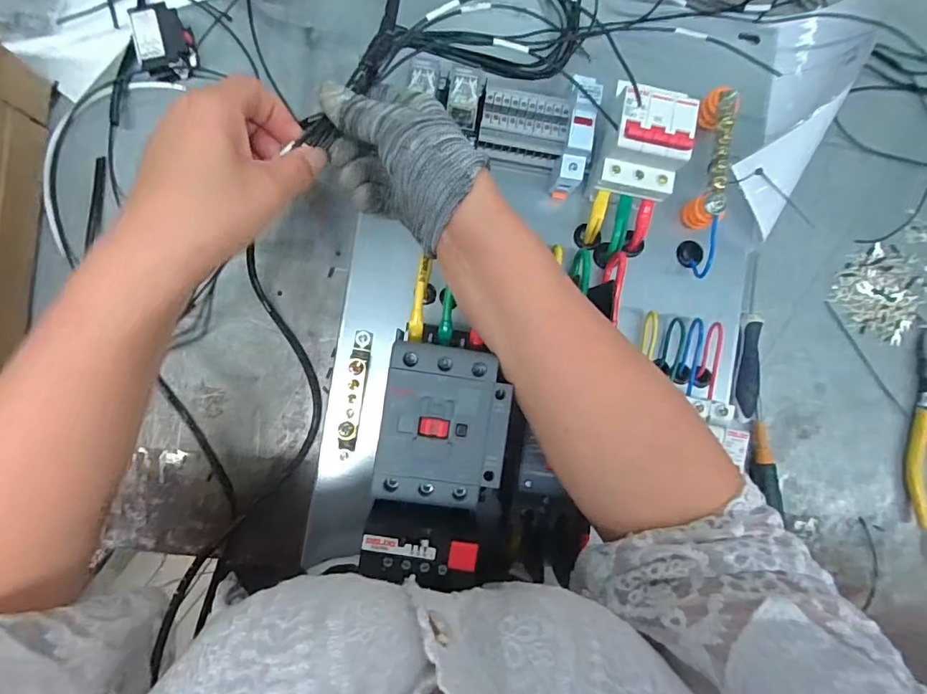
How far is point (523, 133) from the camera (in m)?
0.363
